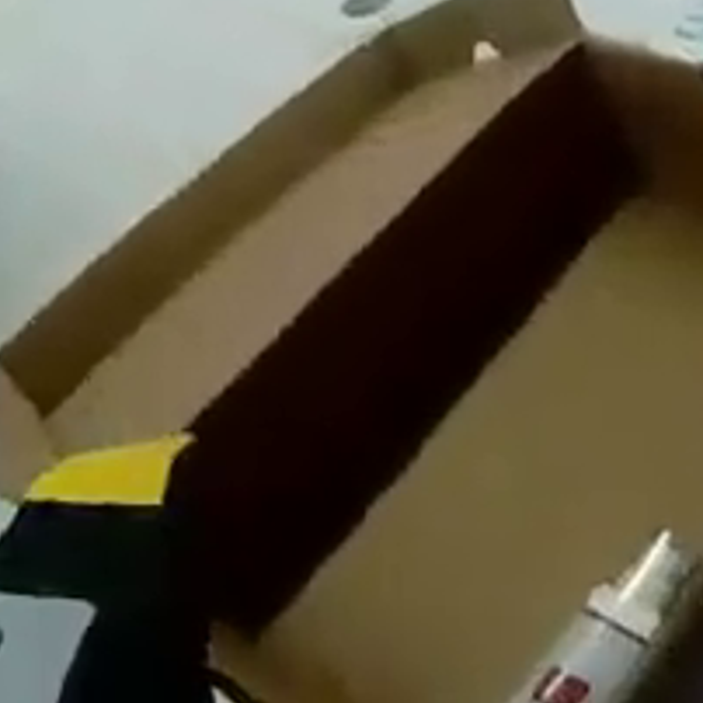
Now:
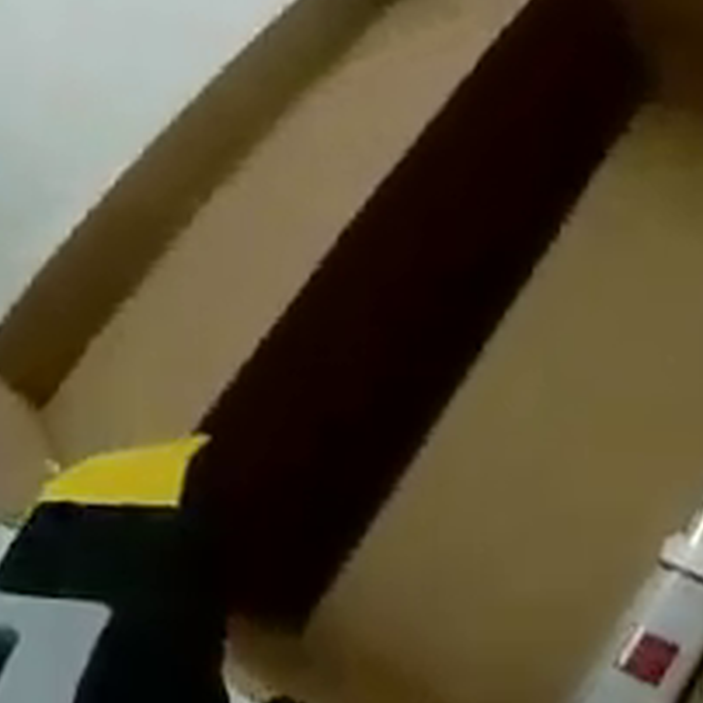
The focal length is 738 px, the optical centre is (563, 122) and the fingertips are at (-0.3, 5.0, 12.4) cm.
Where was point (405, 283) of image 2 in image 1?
[386, 336]
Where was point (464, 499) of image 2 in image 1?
[421, 542]
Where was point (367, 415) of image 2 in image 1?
[341, 453]
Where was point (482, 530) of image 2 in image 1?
[434, 570]
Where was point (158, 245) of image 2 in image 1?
[171, 285]
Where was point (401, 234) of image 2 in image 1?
[386, 291]
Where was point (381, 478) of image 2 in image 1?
[347, 512]
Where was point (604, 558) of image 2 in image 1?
[539, 601]
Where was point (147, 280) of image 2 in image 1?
[157, 314]
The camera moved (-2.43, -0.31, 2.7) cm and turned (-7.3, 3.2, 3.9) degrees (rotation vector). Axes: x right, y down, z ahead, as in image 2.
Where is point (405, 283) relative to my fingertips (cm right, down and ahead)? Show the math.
Same point in image 1: (386, 336)
Lens distortion: too large to triangulate
Depth: about 24.3 cm
Right of the camera: about -5.4 cm
Down from the camera: about 5.5 cm
Offset = (right, down, depth) - fingertips = (-5.4, 5.5, 24.3) - (-0.3, 5.0, 12.4) = (-5.1, 0.5, 11.9) cm
Between the fingers? no
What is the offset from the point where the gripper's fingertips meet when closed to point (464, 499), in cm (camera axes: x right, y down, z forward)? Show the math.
Same point in image 1: (421, 542)
Lens distortion: too large to triangulate
Depth: about 23.8 cm
Right of the camera: about -3.6 cm
Down from the camera: about 13.5 cm
Offset = (right, down, depth) - fingertips = (-3.6, 13.5, 23.8) - (-0.3, 5.0, 12.4) = (-3.3, 8.5, 11.4) cm
Between the fingers? no
